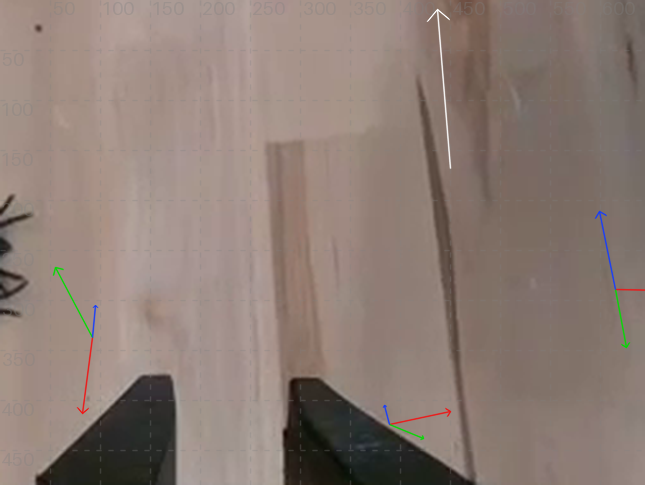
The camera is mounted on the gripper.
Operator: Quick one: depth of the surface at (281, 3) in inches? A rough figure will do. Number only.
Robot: 10
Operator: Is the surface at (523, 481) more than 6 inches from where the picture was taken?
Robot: Yes
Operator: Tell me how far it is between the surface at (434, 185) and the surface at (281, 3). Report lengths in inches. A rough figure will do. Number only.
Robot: 3
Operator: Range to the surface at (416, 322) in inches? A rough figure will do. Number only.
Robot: 9
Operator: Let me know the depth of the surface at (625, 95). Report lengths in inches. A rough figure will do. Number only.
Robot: 9
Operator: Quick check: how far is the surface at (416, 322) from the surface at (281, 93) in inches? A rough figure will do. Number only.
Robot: 3
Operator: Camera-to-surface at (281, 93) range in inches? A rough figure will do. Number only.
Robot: 10
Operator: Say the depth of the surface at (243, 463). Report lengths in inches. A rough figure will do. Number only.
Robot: 8
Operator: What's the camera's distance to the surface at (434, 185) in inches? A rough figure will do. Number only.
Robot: 9
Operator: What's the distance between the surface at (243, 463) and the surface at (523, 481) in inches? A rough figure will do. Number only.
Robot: 3
